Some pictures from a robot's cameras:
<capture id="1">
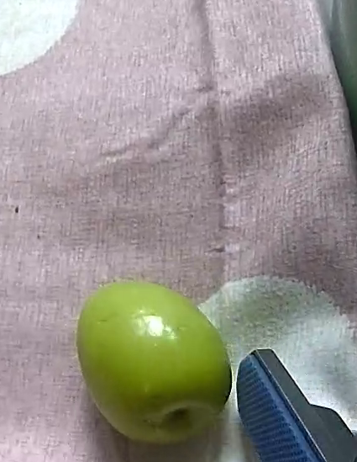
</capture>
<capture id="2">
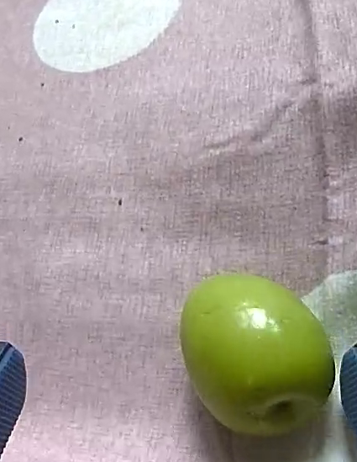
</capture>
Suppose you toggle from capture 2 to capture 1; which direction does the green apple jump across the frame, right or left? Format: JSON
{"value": "left"}
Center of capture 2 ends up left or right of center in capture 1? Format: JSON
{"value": "left"}
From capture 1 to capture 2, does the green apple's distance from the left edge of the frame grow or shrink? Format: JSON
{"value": "grow"}
